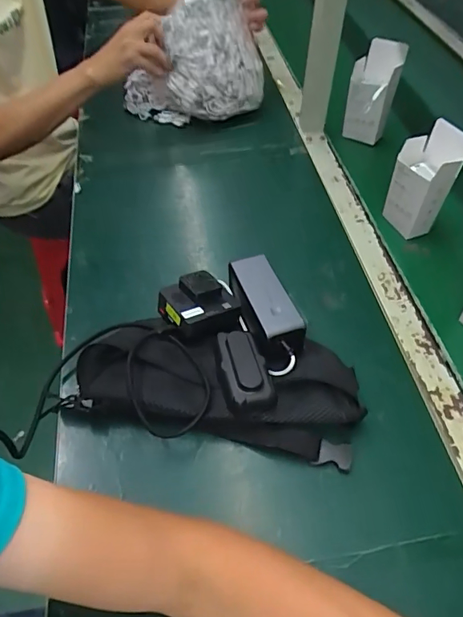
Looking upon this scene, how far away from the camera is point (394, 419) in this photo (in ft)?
1.648

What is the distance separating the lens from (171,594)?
34.0 cm

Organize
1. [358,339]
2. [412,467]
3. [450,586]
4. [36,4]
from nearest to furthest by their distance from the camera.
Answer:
1. [450,586]
2. [412,467]
3. [358,339]
4. [36,4]

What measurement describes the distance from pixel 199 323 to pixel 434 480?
0.956ft

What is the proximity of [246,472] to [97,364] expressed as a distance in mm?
191

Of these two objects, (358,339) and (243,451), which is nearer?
(243,451)

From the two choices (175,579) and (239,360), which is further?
(239,360)

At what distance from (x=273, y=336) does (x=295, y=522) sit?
183 millimetres

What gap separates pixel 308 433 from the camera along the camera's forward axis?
47.1 cm

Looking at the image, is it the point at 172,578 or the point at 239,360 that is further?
the point at 239,360

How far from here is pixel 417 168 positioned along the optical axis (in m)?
0.639

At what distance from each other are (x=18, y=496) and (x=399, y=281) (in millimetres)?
508

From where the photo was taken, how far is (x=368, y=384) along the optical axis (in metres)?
0.526

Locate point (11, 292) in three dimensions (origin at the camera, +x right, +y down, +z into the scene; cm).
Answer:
(-73.2, -5.5, 155.1)

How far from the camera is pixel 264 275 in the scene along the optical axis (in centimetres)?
55.2

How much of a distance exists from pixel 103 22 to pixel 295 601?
1.325 metres

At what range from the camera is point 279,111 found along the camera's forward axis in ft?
2.814

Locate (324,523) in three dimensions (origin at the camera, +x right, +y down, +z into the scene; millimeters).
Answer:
(88, 202, 439)

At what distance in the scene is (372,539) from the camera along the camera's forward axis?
0.432 meters

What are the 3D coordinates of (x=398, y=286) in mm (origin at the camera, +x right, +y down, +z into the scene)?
(221, -29, 616)

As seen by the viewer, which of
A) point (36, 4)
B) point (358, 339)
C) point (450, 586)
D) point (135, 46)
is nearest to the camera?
point (450, 586)

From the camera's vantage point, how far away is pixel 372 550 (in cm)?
42.6

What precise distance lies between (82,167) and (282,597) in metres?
0.685
